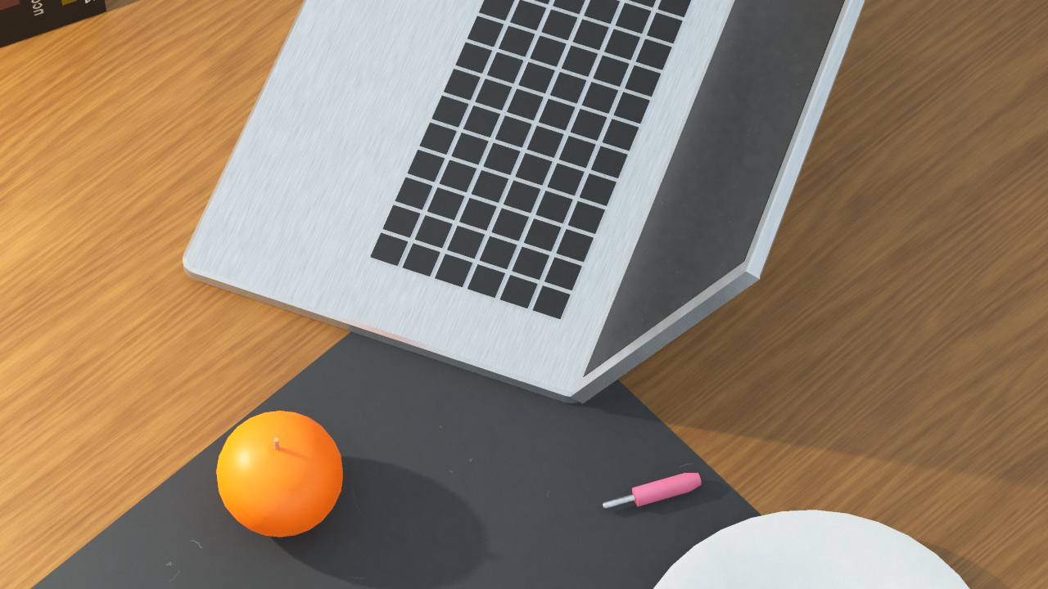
Operator: How far into the scene is the laptop at x=522, y=173, counting from the camera?
A) 0.9 m B) 3.9 m C) 0.5 m D) 1.9 m
Robot: D
Operator: The plug at x=658, y=490 — depth?
A) 2.6 m B) 3.7 m C) 1.8 m
Robot: C
Operator: Please report the distance between the lens and the surface at x=575, y=382.
A) 1.9 m B) 4.0 m C) 2.7 m
Robot: A
Operator: How far off is the surface at x=666, y=169 from whoever took this picture?
A) 1.2 m B) 1.9 m C) 0.8 m D) 3.0 m
Robot: B
